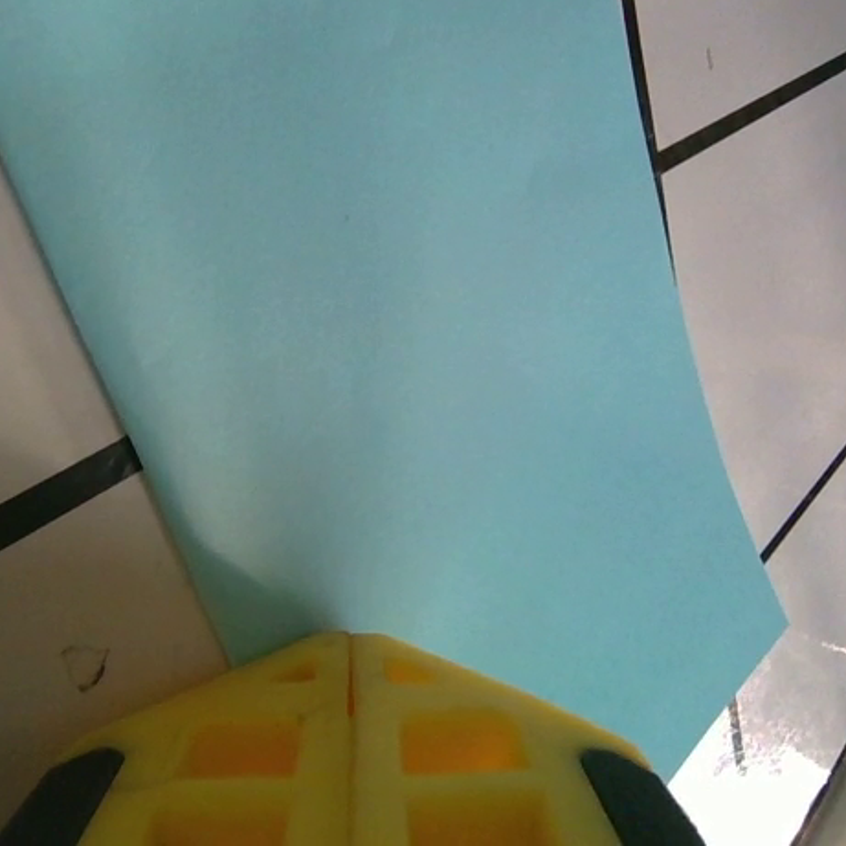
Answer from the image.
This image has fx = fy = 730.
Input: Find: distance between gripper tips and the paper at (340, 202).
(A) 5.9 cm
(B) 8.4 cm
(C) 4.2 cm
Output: A
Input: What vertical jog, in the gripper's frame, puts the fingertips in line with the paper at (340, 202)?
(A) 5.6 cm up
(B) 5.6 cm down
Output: A
